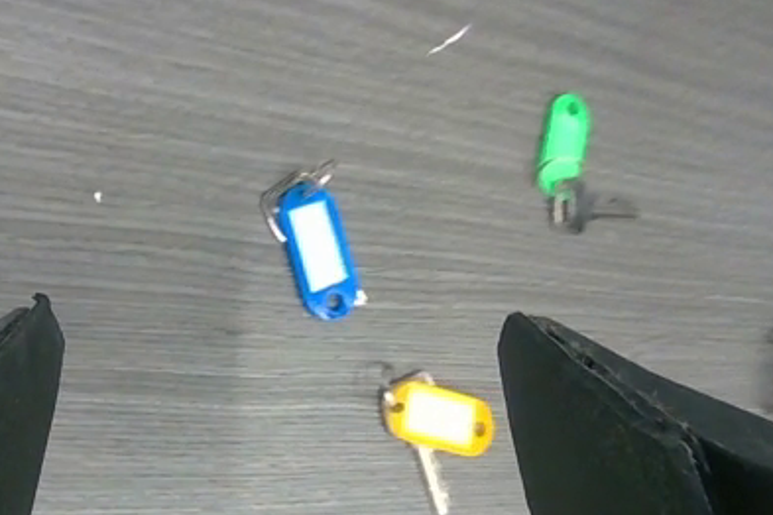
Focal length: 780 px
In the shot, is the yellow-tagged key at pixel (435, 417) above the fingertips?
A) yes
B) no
B
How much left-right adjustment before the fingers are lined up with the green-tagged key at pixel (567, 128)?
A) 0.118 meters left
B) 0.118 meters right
B
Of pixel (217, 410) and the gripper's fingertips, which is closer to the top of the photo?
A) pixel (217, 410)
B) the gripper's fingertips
B
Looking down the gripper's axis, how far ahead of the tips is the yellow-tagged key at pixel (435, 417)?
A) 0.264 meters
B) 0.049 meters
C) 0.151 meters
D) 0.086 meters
B
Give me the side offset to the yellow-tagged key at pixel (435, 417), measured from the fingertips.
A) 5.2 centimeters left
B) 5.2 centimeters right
B
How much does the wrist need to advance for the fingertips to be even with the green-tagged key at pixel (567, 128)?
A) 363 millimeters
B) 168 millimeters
B
